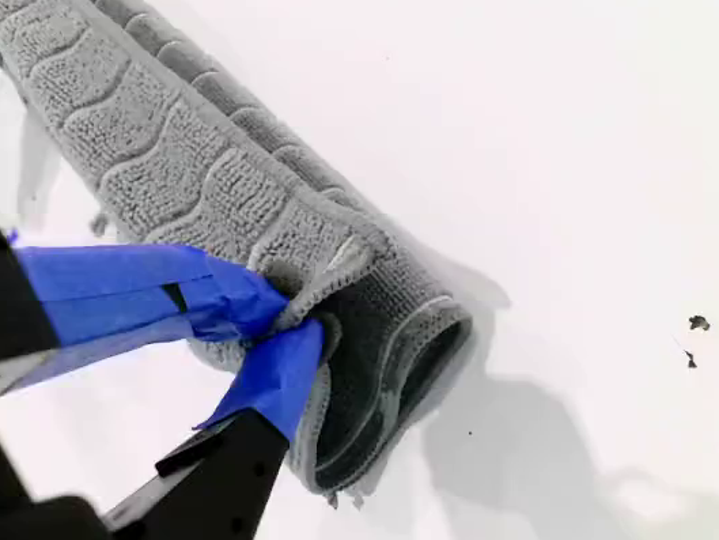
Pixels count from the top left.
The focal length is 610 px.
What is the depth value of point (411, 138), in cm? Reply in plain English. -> Point (411, 138) sits 17.8 cm from the camera.
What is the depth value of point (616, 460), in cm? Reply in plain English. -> Point (616, 460) sits 15.2 cm from the camera.
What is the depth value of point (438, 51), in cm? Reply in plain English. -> Point (438, 51) sits 17.2 cm from the camera.
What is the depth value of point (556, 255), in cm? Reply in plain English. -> Point (556, 255) sits 15.8 cm from the camera.
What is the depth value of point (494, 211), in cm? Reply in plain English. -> Point (494, 211) sits 16.6 cm from the camera.
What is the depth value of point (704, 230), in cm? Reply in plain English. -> Point (704, 230) sits 13.9 cm from the camera.
